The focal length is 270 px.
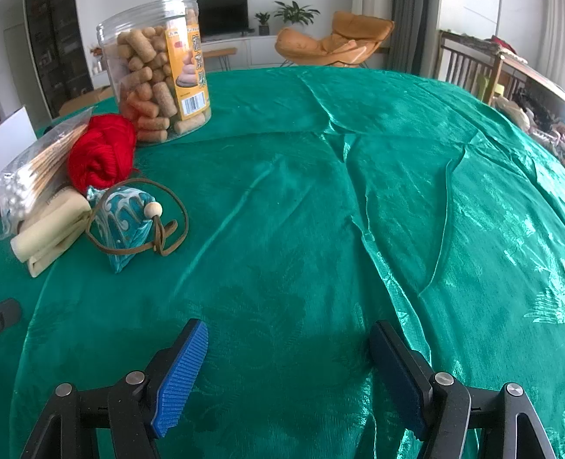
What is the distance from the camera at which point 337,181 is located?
0.195m

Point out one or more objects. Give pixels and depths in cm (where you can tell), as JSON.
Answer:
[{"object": "red yarn ball", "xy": [101, 152], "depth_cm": 16.3}, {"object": "cream cloths", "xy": [54, 231], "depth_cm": 13.9}, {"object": "teal pouch", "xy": [128, 226], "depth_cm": 13.1}, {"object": "swab bag", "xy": [31, 179]}]

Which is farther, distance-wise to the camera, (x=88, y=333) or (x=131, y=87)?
(x=131, y=87)

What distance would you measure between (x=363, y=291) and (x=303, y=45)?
6.538ft

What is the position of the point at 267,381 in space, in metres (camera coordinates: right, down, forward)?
(-0.006, 0.064, 0.100)

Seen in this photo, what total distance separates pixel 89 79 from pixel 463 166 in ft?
11.150

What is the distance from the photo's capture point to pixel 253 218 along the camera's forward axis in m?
0.169

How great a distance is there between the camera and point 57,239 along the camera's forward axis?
14.4 cm

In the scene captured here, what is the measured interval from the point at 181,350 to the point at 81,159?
0.567 ft

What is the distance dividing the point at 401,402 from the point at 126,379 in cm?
9.0

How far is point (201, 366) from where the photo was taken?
105 mm

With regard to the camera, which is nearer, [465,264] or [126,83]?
[465,264]

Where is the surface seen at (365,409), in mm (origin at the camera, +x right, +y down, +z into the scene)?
(35, 74, 89)

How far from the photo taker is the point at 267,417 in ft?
0.293

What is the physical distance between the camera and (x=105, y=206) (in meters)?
0.131

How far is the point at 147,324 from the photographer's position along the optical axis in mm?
119

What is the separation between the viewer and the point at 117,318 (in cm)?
12.0

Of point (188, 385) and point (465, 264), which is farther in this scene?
point (465, 264)
